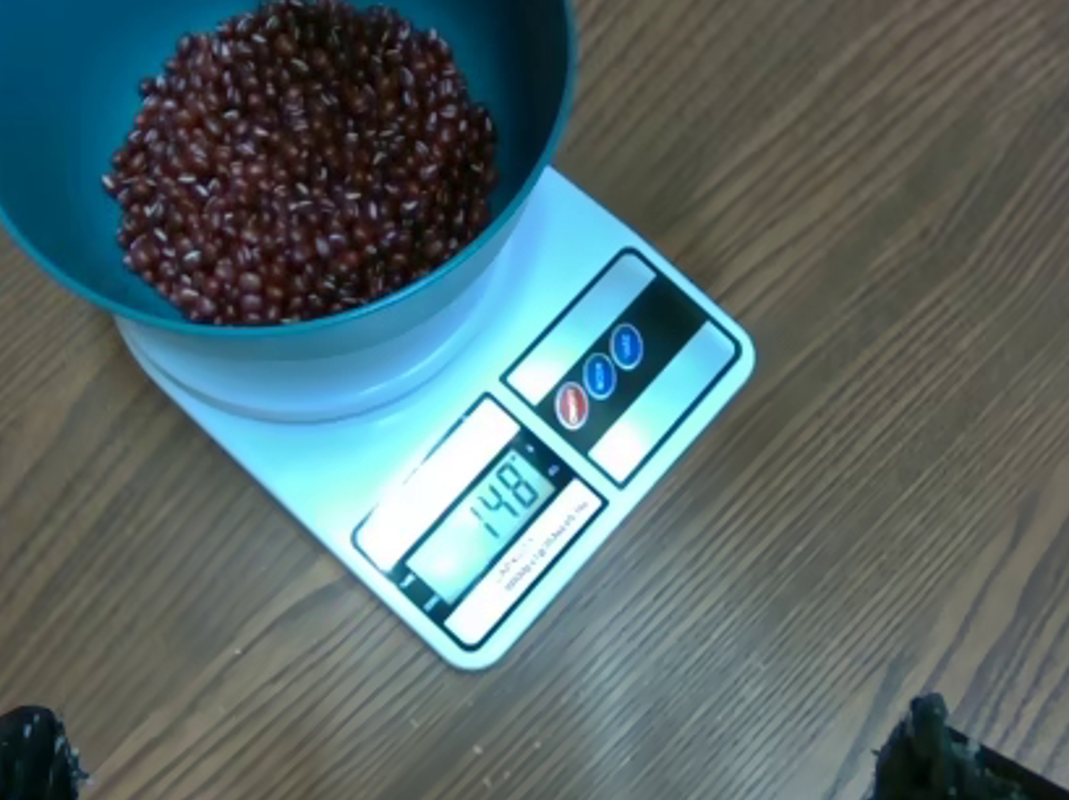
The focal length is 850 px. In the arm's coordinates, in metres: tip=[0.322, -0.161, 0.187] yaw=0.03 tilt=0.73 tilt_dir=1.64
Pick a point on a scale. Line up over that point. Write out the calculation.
Scale: pixel (463, 445)
Going straight down, the gripper lands at: (502, 715)
Error right in the picture ≈ -0.012 m
Error up in the picture ≈ 0.086 m
Picture right, in the arm's axes = (cos(yaw), sin(yaw)) = (cos(0.03), sin(0.03)) = (1.000, 0.030)
Picture up, in the arm's axes = (-sin(yaw), cos(yaw)) = (-0.030, 1.000)
Move = error right × picture right + error up × picture up = -0.012 × (1.000, 0.030) + 0.086 × (-0.030, 1.000) = (-0.015, 0.086) m
Goal = tip + move = (0.322, -0.161) + (-0.015, 0.086) = (0.307, -0.075) m
Distance to move = √((-0.015)² + 0.086²) = 0.087 m
Lined up before the move (within 0.02 m)? 0.087 ≥ 0.02, so no
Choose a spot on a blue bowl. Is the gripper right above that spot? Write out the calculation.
Blue bowl: pixel (69, 40)
Going straight down, the gripper lands at: (502, 715)
Error right in the picture ≈ -0.137 m
Error up in the picture ≈ 0.205 m
Picture right, in the arm's axes = (cos(yaw), sin(yaw)) = (cos(0.03), sin(0.03)) = (1.000, 0.030)
Picture up, in the arm's axes = (-sin(yaw), cos(yaw)) = (-0.030, 1.000)
Move = error right × picture right + error up × picture up = -0.137 × (1.000, 0.030) + 0.205 × (-0.030, 1.000) = (-0.143, 0.201) m
Goal = tip + move = (0.322, -0.161) + (-0.143, 0.201) = (0.179, 0.040) m
Distance to move = √((-0.143)² + 0.201²) = 0.247 m
Lined up (within 0.02 m)? 0.247 ≥ 0.02, so no
